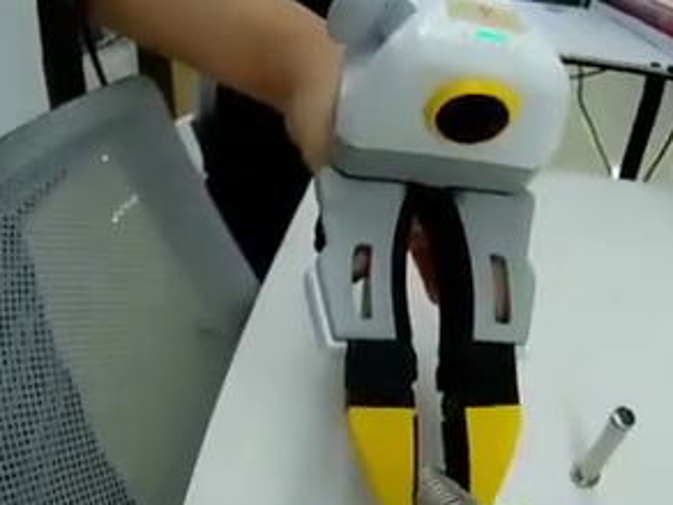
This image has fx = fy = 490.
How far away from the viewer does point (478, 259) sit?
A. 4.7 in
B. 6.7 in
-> B.
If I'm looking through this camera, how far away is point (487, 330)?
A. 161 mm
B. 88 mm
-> A.
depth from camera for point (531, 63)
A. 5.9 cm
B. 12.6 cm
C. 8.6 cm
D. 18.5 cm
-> B.
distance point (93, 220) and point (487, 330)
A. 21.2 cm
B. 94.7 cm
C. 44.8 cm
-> A.
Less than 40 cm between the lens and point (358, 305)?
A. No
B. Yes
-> B.
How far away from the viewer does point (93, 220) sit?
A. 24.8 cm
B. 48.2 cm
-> A.
